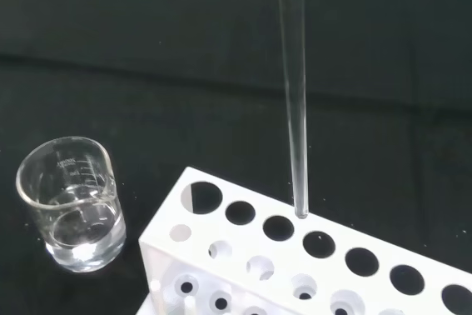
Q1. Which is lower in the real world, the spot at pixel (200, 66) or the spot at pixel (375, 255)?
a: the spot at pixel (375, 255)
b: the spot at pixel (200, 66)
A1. b: the spot at pixel (200, 66)

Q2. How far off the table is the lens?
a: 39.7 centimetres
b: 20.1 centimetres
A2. a: 39.7 centimetres

